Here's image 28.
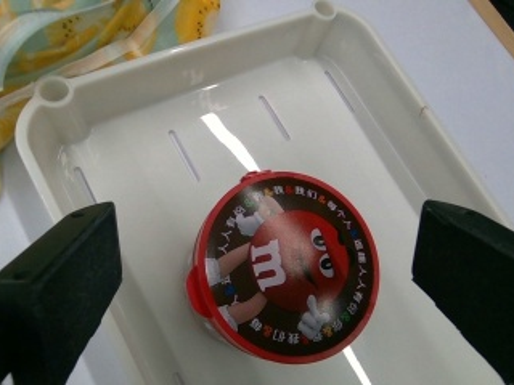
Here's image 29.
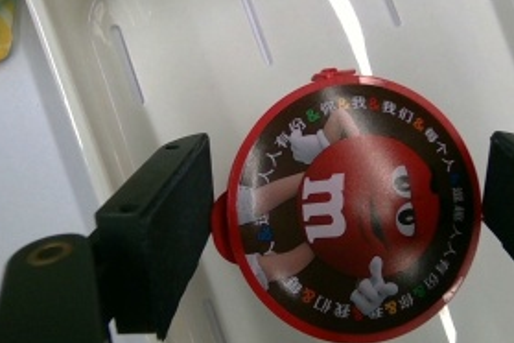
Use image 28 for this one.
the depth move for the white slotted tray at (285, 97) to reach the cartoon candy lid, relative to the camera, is closer
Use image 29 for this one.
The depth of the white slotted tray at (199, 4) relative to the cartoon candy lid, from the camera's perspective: farther.
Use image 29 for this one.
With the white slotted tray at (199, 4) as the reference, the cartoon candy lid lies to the right in the picture.
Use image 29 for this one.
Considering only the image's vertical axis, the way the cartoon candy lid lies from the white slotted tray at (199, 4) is down.
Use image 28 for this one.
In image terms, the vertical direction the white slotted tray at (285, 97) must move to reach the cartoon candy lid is down.
